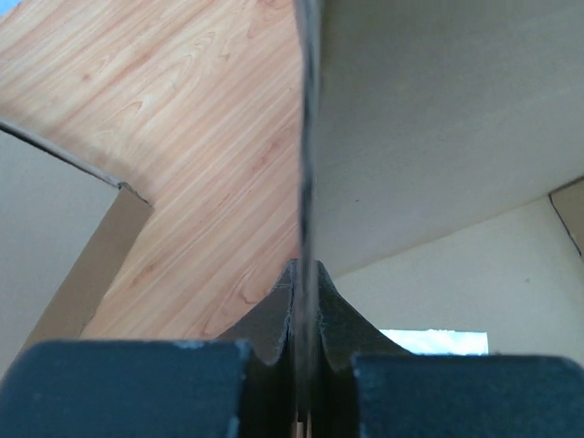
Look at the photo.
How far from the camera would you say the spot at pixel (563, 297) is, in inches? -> around 12.7 inches
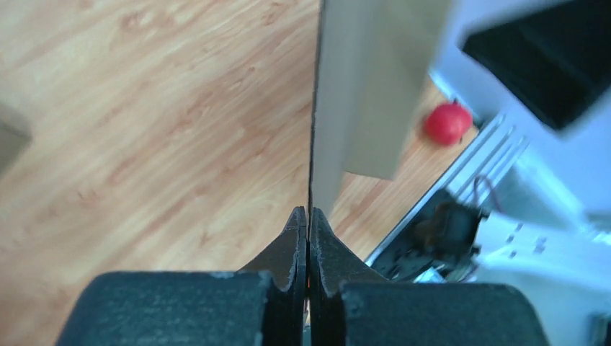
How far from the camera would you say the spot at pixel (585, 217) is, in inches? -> around 24.2 inches
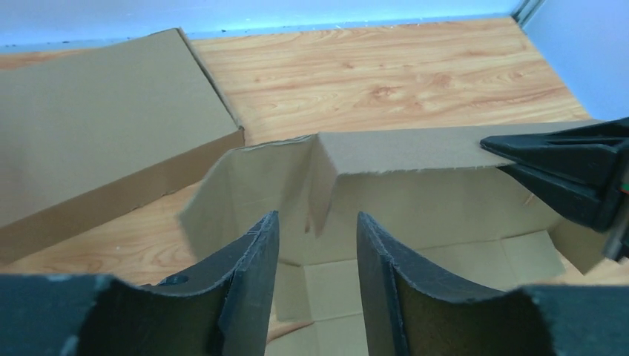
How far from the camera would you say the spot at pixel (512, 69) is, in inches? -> around 22.8 inches
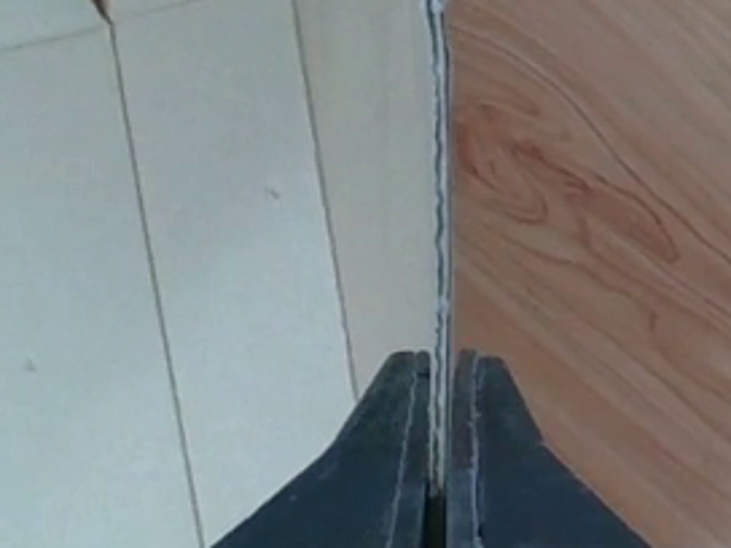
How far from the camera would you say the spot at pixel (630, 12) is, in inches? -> around 11.9 inches
